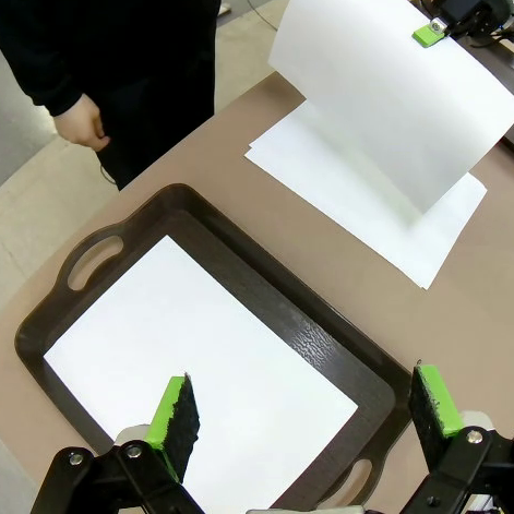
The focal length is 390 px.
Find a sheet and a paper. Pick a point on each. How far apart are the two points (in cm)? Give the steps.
Sheet: pixel (306, 153), depth ≈ 53.1 cm
Paper: pixel (167, 322), depth ≈ 42.4 cm
Offset in the image plane ≈ 26.9 cm
Depth offset = 53.1 − 42.4 = 10.7 cm
Straight-line distance = √(offset in the image plane² + depth offset²) = √(26.9² + 10.7²) = 28.9 cm
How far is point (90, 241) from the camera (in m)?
0.419
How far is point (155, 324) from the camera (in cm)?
42.2
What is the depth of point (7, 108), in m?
1.539
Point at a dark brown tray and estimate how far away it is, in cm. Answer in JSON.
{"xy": [330, 344], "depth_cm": 43.5}
